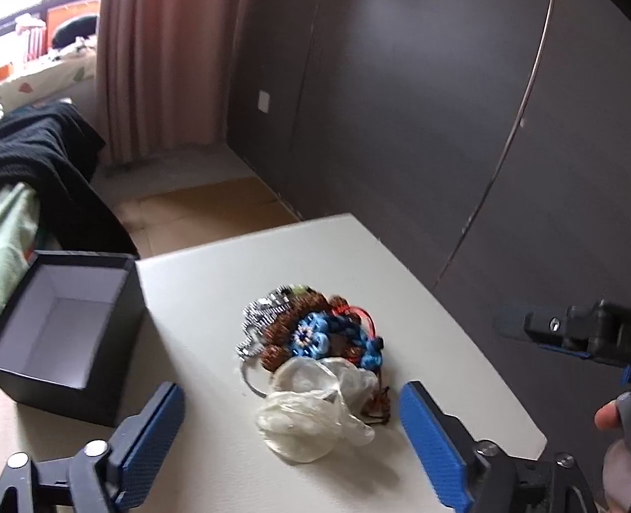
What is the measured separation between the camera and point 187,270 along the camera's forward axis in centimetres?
28.2

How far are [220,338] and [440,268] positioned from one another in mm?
601

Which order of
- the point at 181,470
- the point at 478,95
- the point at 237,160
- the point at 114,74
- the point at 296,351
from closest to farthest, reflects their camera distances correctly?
the point at 181,470 → the point at 296,351 → the point at 478,95 → the point at 114,74 → the point at 237,160

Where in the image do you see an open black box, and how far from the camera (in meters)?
[63,338], 0.189 meters

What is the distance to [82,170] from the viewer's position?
0.813m

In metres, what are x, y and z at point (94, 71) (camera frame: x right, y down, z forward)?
(-0.993, -0.935, 0.974)

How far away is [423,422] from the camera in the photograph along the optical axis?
0.084 m

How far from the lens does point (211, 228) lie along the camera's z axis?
105.2 centimetres

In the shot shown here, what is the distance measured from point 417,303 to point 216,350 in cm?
20.4

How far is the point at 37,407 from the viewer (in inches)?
5.31

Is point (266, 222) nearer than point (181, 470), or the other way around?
point (181, 470)

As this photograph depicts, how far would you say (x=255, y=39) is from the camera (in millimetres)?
1142

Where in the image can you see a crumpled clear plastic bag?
(313,413)

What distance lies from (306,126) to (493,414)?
1.019m

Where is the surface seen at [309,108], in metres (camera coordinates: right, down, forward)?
(-0.014, -0.516, 0.984)

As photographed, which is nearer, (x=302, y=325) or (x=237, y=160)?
(x=302, y=325)

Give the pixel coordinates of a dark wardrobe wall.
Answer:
[438, 103]

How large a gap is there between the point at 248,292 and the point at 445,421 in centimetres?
22.5

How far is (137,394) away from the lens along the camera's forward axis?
0.178 meters

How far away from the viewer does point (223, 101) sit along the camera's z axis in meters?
1.436
